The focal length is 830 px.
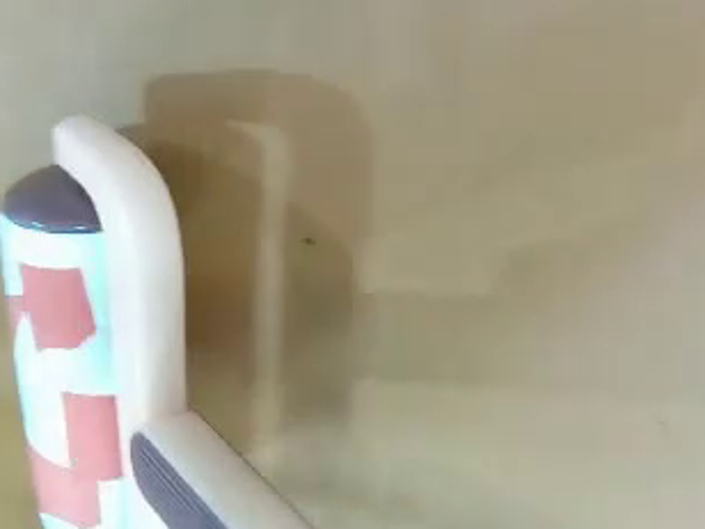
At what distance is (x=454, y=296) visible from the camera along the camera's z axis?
8.01 inches

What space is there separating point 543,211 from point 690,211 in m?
0.034

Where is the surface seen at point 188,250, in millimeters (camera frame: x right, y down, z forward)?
(-44, -4, 219)

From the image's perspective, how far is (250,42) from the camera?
0.622 ft

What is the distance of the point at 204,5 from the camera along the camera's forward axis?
0.619 ft

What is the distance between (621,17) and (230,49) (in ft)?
0.292

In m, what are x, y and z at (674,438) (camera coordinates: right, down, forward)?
(0.084, 0.043, 0.202)

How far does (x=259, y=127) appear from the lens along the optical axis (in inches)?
7.81

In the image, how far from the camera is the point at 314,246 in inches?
8.19

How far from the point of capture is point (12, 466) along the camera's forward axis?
0.284 metres

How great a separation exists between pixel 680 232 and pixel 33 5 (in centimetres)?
16.9

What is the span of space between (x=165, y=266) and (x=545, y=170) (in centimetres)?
8.7

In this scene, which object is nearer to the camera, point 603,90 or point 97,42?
point 603,90

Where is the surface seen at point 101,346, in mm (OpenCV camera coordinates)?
(-60, 19, 191)

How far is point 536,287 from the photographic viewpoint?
0.642 ft

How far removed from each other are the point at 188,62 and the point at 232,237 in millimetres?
46

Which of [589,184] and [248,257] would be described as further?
[248,257]

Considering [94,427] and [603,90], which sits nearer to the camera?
[603,90]

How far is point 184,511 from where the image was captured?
0.173 meters

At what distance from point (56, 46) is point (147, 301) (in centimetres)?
7.7

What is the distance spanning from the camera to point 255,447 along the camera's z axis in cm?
24.3
